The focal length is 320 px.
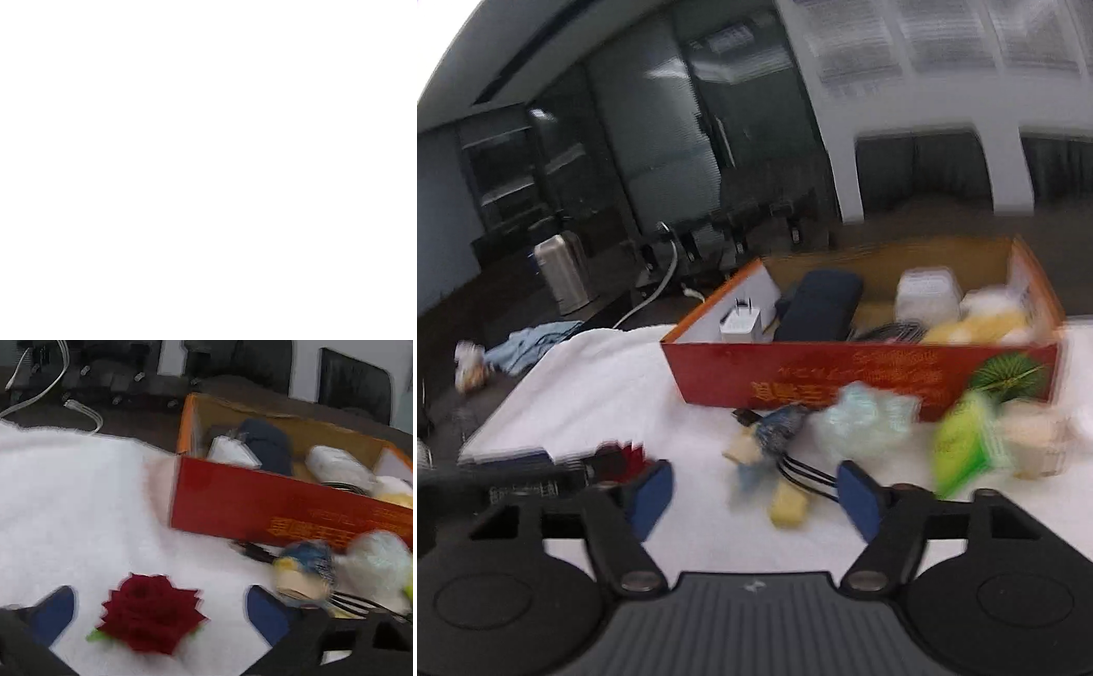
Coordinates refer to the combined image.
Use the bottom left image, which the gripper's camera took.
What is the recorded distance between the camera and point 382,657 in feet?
0.212

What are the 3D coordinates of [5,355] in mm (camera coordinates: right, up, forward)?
(-1919, 1526, 2441)

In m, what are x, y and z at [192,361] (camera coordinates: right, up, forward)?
(-0.019, 0.245, 0.501)

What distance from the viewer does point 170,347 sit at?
8.258 ft

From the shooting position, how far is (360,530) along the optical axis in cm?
26.9

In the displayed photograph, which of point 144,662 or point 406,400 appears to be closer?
point 144,662

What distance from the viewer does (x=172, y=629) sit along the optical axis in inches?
6.47

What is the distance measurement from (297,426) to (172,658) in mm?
364

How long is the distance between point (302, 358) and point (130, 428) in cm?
259.1

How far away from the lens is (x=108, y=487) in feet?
0.995

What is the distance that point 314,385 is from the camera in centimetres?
267.0

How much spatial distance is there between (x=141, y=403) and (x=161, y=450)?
196 millimetres

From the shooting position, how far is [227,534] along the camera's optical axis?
10.81 inches

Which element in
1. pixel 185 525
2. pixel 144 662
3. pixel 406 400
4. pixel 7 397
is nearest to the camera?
pixel 144 662

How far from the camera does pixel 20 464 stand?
12.17 inches

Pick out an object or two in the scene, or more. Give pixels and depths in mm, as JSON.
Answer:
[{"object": "red rose", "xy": [153, 618], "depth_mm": 165}]

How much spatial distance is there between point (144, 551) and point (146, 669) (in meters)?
0.101

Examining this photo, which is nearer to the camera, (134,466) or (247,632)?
(247,632)
